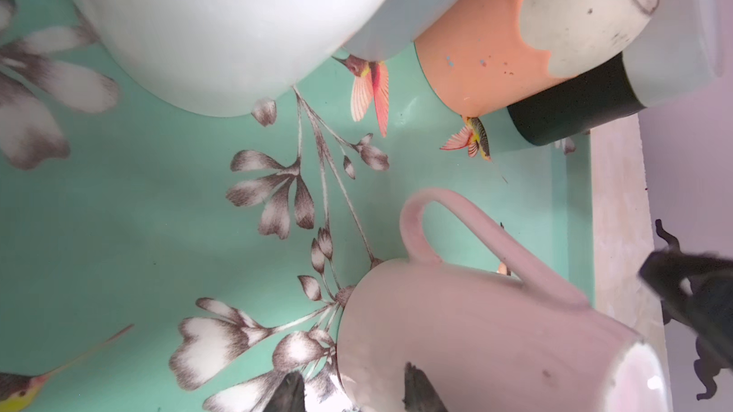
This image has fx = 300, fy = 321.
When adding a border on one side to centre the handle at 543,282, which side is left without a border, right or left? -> left
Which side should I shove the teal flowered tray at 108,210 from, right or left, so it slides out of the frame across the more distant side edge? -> left
